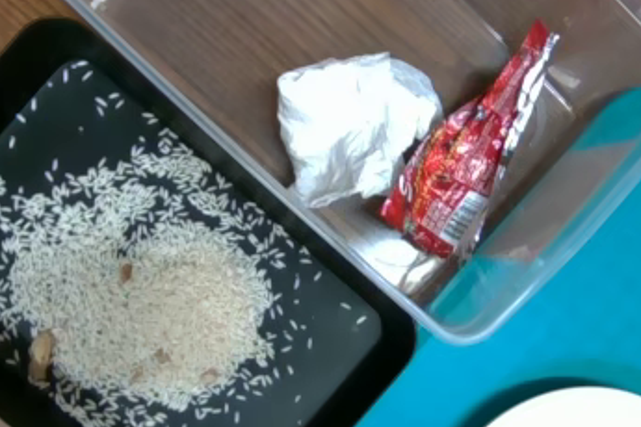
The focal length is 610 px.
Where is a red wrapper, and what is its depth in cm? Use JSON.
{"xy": [437, 203], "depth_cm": 33.8}
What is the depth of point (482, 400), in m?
0.374
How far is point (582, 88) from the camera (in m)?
0.354
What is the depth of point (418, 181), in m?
0.336
